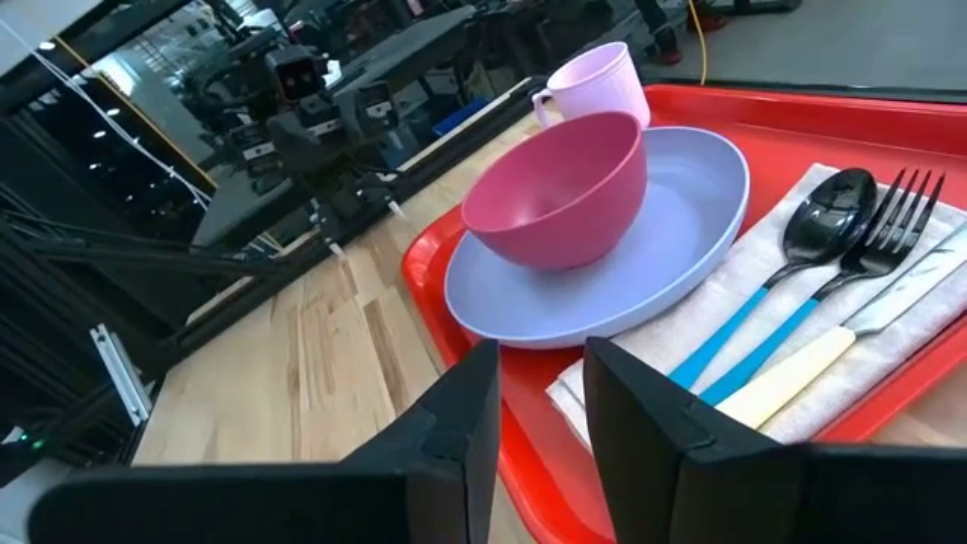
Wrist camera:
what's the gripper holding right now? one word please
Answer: nothing
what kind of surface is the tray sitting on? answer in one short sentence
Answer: it's sitting on a light wooden tabletop.
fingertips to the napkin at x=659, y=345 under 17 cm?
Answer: nope
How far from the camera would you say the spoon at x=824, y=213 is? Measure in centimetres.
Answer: 28.5 cm
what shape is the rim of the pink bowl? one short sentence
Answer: the rim of the bowl is round.
